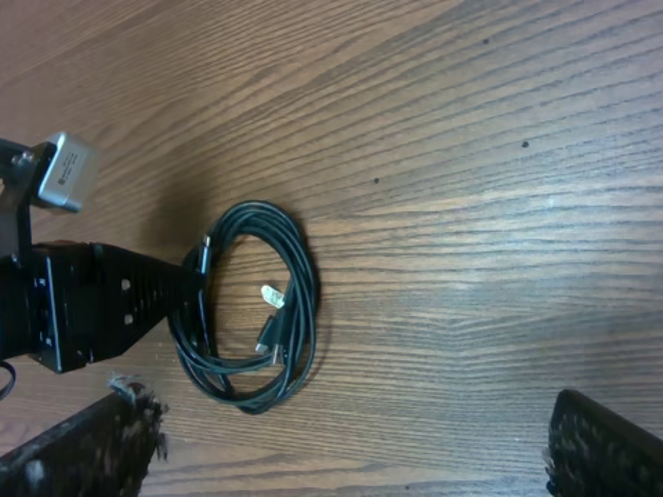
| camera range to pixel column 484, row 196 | 258 mm |
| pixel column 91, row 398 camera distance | 433 mm |
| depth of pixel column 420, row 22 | 279 mm |
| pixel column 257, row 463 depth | 336 mm |
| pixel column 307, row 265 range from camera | 304 mm |
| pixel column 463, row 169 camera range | 264 mm |
